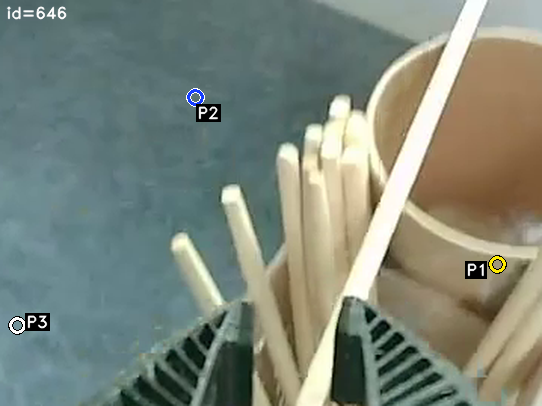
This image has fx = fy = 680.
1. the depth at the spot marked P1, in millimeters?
169 mm
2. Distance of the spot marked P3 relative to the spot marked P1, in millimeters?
253 mm
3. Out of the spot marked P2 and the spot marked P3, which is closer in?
the spot marked P3
